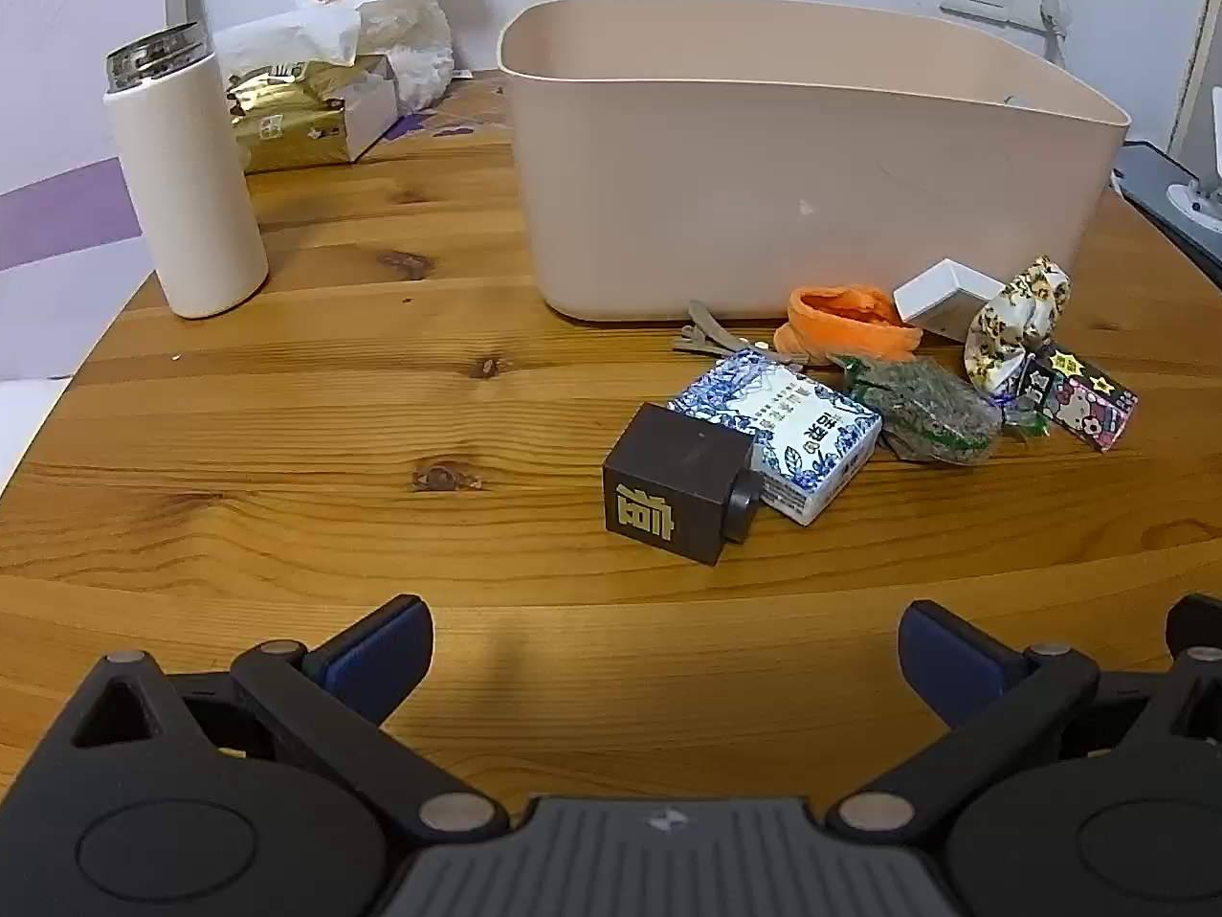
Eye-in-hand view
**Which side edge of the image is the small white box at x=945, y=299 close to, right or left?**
Right.

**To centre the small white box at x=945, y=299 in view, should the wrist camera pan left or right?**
Right.

